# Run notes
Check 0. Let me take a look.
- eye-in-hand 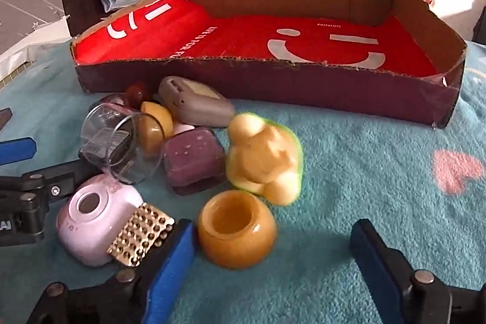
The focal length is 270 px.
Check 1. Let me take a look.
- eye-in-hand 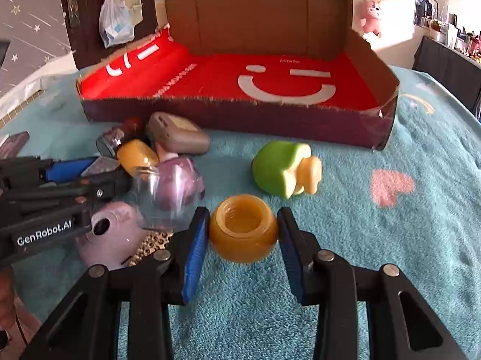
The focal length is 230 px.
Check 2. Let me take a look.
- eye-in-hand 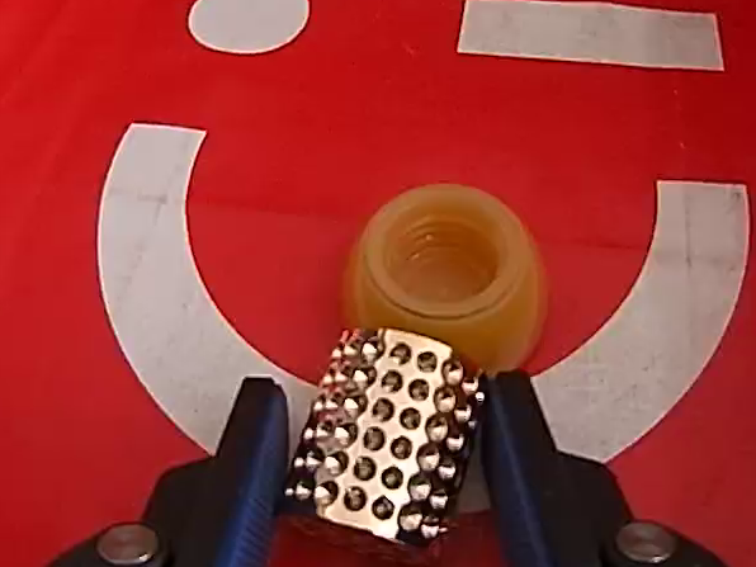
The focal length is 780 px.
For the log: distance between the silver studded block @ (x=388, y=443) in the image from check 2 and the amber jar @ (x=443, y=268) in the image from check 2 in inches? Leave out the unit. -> 1.4
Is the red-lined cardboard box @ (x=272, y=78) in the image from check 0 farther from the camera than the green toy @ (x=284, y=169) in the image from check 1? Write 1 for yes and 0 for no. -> 1
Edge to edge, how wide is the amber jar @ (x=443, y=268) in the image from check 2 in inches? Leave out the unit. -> 1.3
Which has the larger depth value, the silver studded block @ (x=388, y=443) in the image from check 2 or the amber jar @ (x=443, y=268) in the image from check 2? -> amber jar
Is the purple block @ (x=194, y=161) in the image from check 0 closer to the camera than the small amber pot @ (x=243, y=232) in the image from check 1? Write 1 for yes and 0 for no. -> 0
